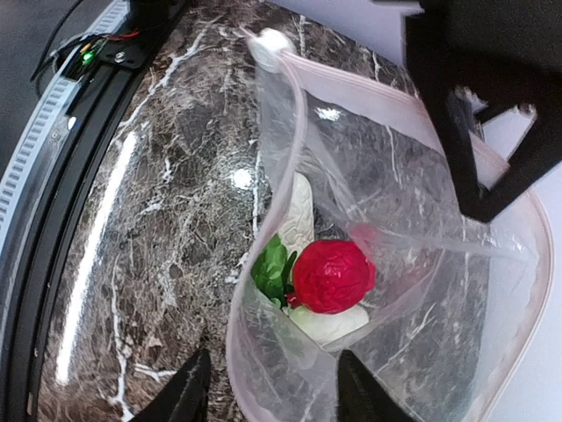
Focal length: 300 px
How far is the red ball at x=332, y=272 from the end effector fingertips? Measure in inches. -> 6.9 in from the fingertips.
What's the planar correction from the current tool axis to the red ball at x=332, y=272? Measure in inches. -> Move the gripper 2.0 in right and 2.9 in down.
